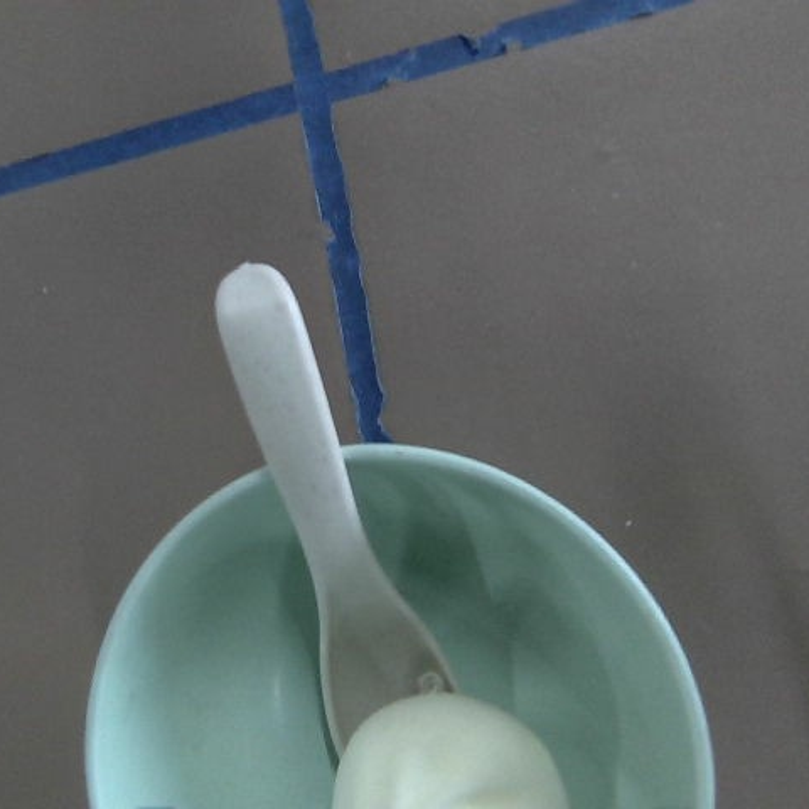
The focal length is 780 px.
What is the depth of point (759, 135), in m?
0.214
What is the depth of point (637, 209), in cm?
21.9
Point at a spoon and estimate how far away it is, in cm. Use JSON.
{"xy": [381, 656], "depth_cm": 20.1}
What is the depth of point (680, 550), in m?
0.211
